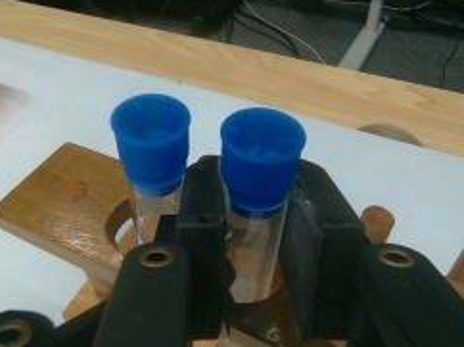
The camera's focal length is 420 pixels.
A tray lid slides in from the camera's right side. Which is hidden last: the test tube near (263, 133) or the blue cap near (150, 121)? the blue cap
From the camera's view, which side of the test tube should you push, right or left, to slide it toward the blue cap near (150, 121)? right
